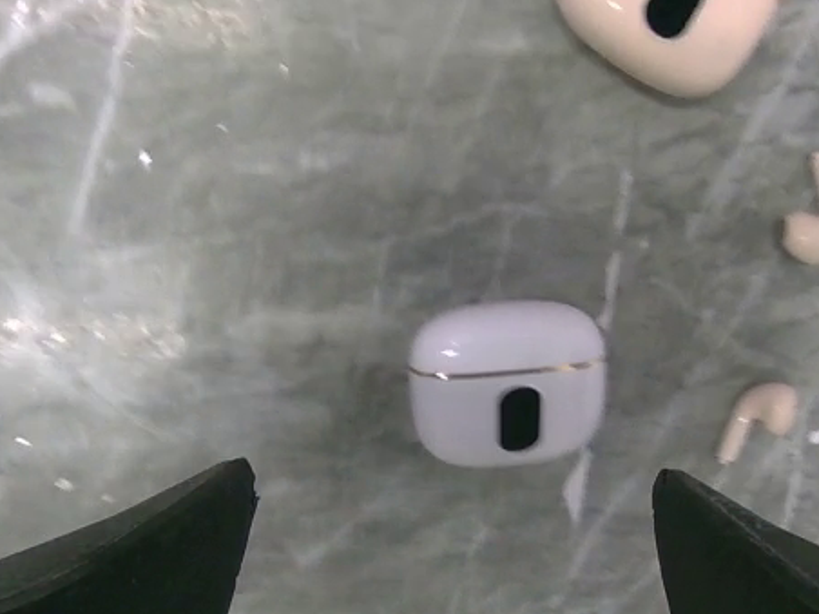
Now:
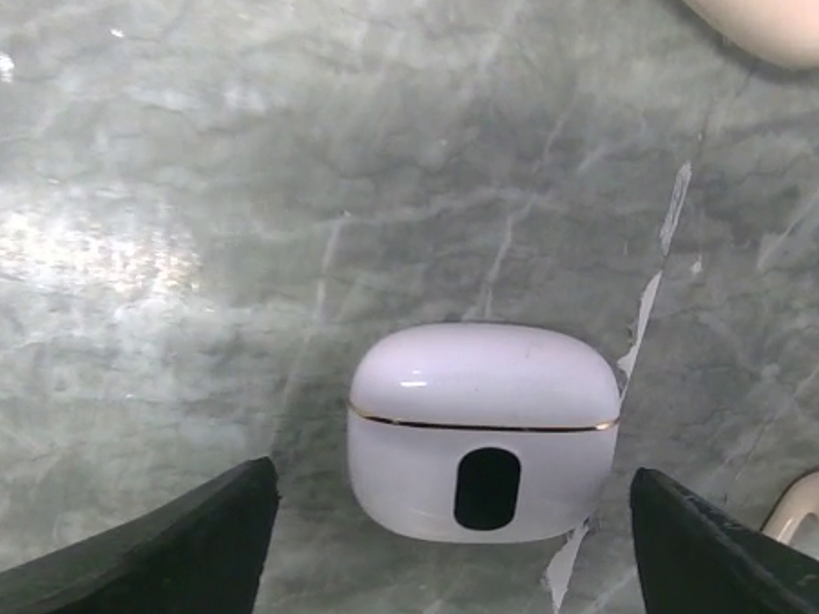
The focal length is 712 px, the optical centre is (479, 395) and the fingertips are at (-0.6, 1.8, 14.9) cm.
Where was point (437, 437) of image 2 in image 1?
[480, 384]
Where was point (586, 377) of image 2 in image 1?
[579, 332]
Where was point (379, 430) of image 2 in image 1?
[436, 385]
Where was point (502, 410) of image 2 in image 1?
[523, 361]
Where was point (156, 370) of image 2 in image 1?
[261, 369]
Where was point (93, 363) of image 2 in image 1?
[213, 369]
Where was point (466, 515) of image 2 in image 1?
[505, 440]
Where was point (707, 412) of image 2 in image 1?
[667, 351]
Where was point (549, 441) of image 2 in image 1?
[560, 377]
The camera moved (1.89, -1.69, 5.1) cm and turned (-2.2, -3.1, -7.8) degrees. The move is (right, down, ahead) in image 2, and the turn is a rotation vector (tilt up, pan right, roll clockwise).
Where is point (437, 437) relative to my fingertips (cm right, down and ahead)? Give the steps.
In image 1: (480, 384)
Lens distortion: small
Without the rotation = (480, 384) rotated by (2.2, 3.1, 7.8) degrees = (522, 360)
Shift in x = 522 − 437 = 85 px
Pixels from centre = 522 − 479 = 43 px
Depth = (focal length × move right − pixels from centre × move ahead) / shift = (712 × 1.89 − 43 × 5.1) / 85 = (1345.68 − 219.3) / 85 = 1126.38 / 85 = 13.3 cm
Right of the camera = (x − centre x) × depth / focal length = (437 − 479) × 13.3 / 712 = -0.8 cm
Down from the camera = (y − centre y) × depth / focal length = (437 − 395) × 13.3 / 712 = 0.8 cm
Offset = (right, down, depth) − fingertips = (-0.8, 0.8, 13.3) − (-0.6, 1.8, 14.9) = (-0.2, -1.0, -1.6) cm
Between the fingers? no
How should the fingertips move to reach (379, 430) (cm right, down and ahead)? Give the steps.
In image 1: (436, 385)
Lens distortion: small
Without the rotation = (436, 385) rotated by (2.2, 3.1, 7.8) degrees = (478, 355)
Shift in x = 478 − 379 = 99 px
Pixels from centre = 478 − 479 = -1 px
Depth = (focal length × move right − pixels from centre × move ahead) / shift = (712 × 1.89 − (-1) × 5.1) / 99 = (1345.68 − (-5.1)) / 99 = 1350.78 / 99 = 13.6 cm
Right of the camera = (x − centre x) × depth / focal length = (379 − 479) × 13.6 / 712 = -1.9 cm
Down from the camera = (y − centre y) × depth / focal length = (430 − 395) × 13.6 / 712 = 0.7 cm
Offset = (right, down, depth) − fingertips = (-1.9, 0.7, 13.6) − (-0.6, 1.8, 14.9) = (-1.3, -1.1, -1.3) cm
Between the fingers? maybe
